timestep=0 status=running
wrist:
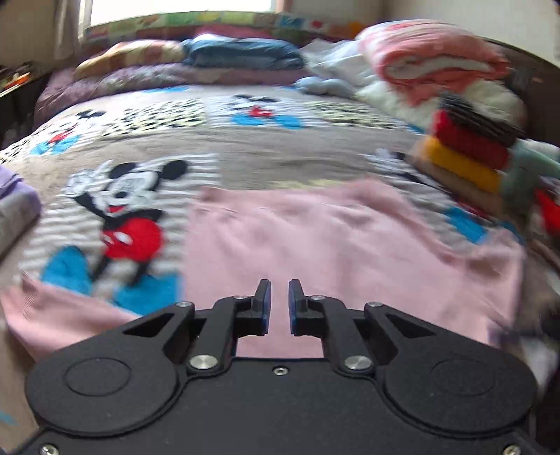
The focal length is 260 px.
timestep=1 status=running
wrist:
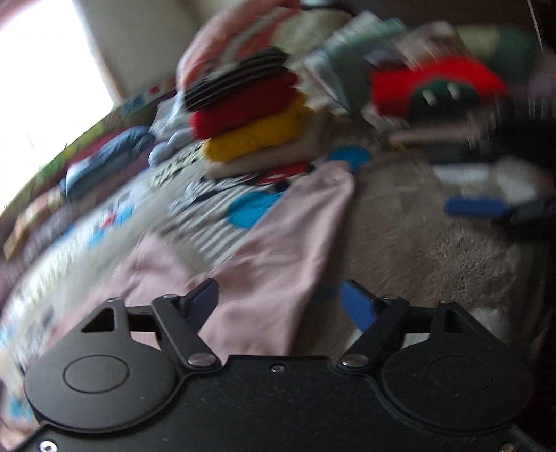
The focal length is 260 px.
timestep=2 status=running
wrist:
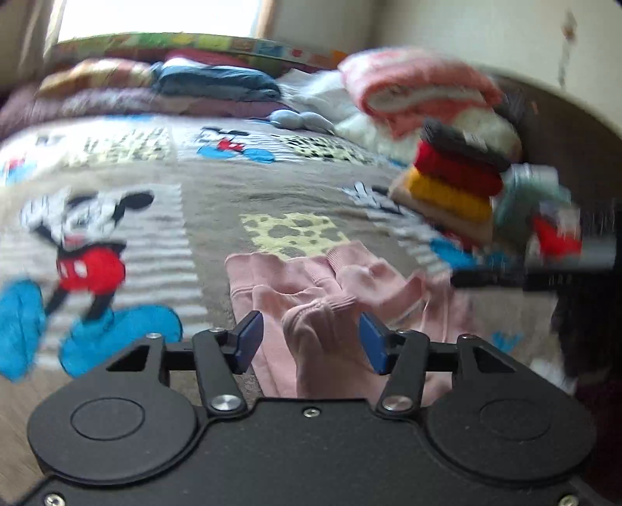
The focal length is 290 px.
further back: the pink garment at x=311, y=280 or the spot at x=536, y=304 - The spot at x=536, y=304.
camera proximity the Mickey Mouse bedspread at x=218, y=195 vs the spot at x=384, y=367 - The spot at x=384, y=367.
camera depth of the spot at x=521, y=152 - 0.864 m.
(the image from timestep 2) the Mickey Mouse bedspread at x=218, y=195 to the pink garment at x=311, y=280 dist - 0.246 m.
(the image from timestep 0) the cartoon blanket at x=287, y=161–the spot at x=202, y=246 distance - 0.244 m.
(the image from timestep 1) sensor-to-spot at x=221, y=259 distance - 0.278 m.
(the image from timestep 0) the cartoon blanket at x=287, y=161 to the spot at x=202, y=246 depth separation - 0.178 m.
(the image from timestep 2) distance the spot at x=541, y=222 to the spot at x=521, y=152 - 0.549 m.
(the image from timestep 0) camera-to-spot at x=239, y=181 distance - 0.389 m.
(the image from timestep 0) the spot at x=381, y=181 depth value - 0.446 m.
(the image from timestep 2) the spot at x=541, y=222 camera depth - 0.514 m.
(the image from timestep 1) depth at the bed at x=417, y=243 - 0.188 m.
